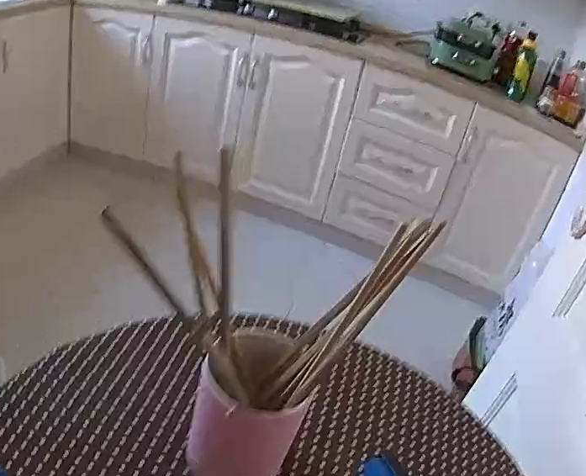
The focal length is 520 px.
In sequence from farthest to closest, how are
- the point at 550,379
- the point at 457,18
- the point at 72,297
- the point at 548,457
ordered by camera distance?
the point at 457,18
the point at 72,297
the point at 550,379
the point at 548,457

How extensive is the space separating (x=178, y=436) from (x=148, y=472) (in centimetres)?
4.4

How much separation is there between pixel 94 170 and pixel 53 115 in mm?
309

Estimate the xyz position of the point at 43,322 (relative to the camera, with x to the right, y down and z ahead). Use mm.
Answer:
(-709, 230, 1344)

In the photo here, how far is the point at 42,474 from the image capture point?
0.332m

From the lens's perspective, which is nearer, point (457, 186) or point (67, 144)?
point (457, 186)

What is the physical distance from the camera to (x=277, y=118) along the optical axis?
1912mm

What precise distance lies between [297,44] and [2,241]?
1242mm

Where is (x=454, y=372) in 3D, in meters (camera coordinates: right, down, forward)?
(0.408, 0.314, 1.211)

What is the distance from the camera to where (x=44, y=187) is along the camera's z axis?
1.952 meters

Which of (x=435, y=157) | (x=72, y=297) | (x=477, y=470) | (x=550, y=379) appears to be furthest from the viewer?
(x=435, y=157)

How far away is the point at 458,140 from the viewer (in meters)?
1.739

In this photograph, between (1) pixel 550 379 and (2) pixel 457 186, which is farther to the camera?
(2) pixel 457 186

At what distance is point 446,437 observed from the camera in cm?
47.0

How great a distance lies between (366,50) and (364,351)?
1424 mm

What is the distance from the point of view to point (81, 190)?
1.989 meters

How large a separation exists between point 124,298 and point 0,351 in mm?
422

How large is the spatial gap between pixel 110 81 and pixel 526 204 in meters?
1.697

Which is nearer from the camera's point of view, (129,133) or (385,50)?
(385,50)

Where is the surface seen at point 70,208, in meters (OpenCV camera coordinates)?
(-0.841, -0.130, 1.858)

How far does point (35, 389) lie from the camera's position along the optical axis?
397mm

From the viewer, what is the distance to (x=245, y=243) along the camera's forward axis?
190.7 centimetres

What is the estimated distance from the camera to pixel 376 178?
6.244ft
